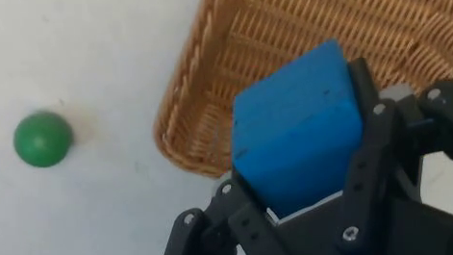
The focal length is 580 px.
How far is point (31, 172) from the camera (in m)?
0.532
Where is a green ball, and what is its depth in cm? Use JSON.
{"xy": [43, 138], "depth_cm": 46.3}
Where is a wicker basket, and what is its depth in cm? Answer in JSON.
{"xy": [380, 25], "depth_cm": 41.3}
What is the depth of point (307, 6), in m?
0.405
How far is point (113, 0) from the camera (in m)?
0.422
